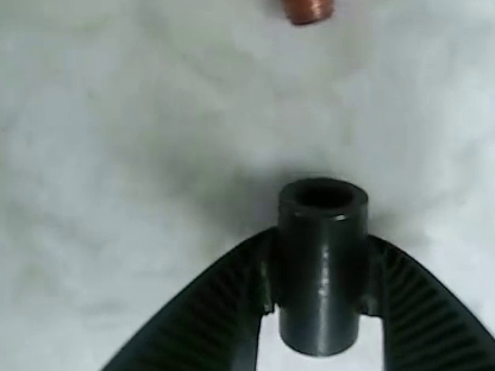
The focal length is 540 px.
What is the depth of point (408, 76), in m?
0.109
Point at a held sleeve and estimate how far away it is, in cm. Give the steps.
Position in the image: (324, 308)
Endpoints: (310, 177), (326, 356)
Span in pixels = √((326 − 310)² + (356 − 177)²) = 180 px
True span ≈ 3.9 cm
Distance = focal length × true span ÷ span in pixels = 540 × 3.9 ÷ 180 = 11.7 cm
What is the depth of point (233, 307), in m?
0.103
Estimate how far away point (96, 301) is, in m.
0.127
